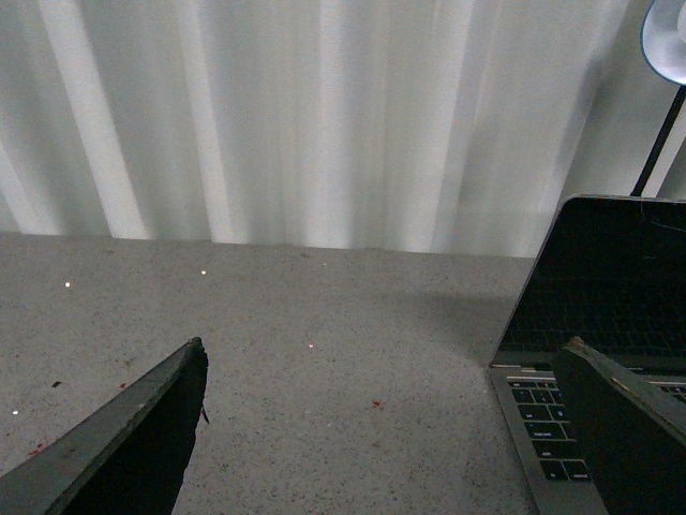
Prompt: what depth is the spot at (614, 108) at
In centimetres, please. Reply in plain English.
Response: The distance between the lens and the spot at (614, 108) is 55.4 cm.

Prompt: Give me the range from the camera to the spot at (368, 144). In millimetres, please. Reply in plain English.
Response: From where the picture was taken, the spot at (368, 144) is about 575 mm away.

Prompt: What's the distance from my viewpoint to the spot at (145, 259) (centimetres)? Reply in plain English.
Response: The spot at (145, 259) has a depth from the camera of 59.4 cm.

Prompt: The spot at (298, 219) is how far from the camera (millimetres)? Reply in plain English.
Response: The spot at (298, 219) appears at a camera distance of 632 mm.

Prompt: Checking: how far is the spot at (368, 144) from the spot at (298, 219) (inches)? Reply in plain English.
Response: A straight line from the spot at (368, 144) to the spot at (298, 219) would be 5.9 in long.

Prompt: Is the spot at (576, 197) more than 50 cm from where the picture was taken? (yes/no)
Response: no

